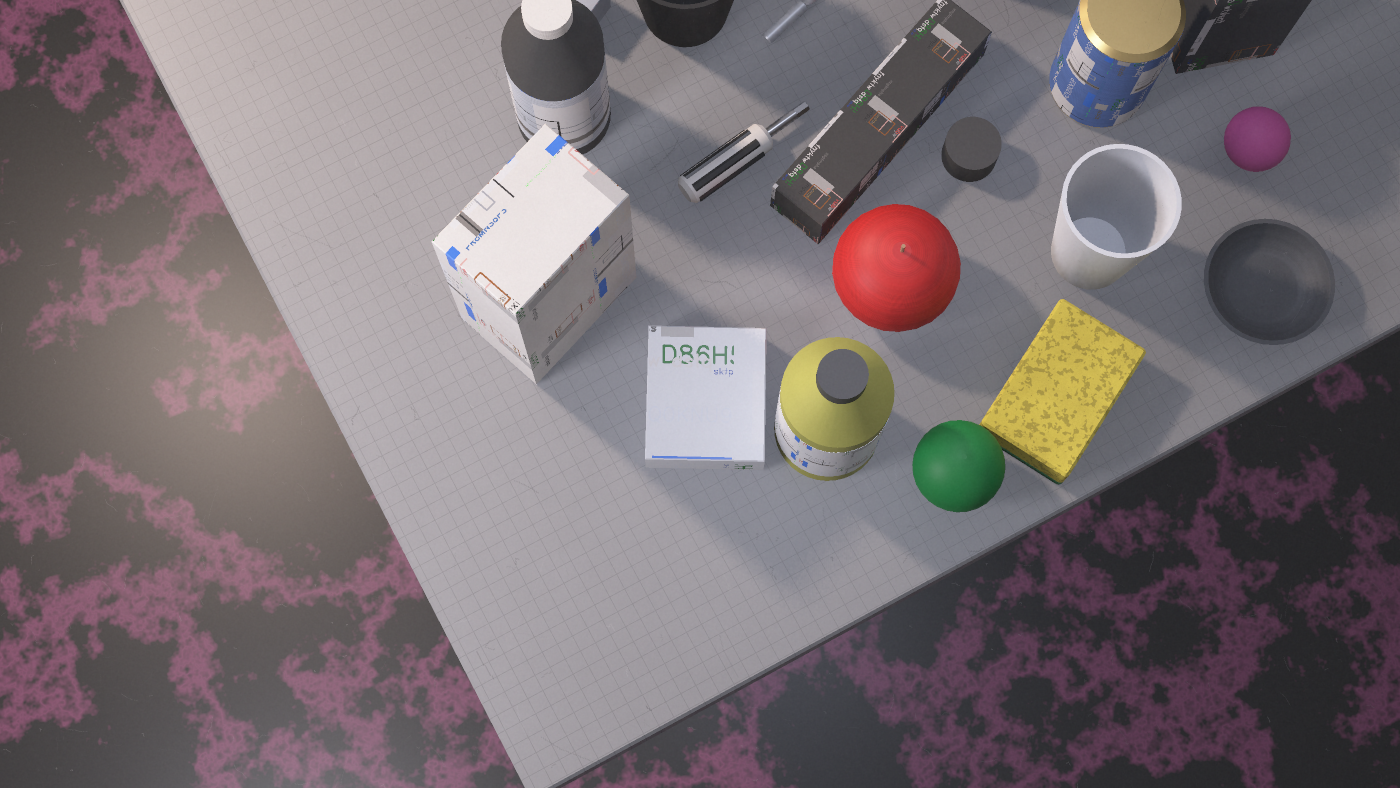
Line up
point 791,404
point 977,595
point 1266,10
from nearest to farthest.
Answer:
point 791,404 < point 1266,10 < point 977,595

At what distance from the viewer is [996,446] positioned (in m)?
1.329

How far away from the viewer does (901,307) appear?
1334mm

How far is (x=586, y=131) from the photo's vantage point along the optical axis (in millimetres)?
1384

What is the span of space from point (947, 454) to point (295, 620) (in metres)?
1.028

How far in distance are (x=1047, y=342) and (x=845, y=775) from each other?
87.0cm

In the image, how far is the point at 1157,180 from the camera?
132.2 centimetres

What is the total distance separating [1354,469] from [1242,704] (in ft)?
0.897

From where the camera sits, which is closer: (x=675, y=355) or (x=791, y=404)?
(x=791, y=404)

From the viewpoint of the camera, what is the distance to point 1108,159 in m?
1.324

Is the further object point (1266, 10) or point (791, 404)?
point (1266, 10)

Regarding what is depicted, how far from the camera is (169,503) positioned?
2.183 m

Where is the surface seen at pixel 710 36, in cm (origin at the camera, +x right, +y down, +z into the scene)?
(0.7, -24.0, 143.1)

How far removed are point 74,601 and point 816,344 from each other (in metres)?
1.152

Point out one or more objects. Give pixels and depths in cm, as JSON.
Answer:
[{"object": "box", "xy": [879, 119], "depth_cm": 138.4}, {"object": "cup", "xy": [1113, 214], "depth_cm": 139.4}]

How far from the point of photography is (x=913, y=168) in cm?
142.0

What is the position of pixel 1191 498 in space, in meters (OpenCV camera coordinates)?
(0.505, 0.107, 2.189)

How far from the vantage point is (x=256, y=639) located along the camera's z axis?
84.72 inches
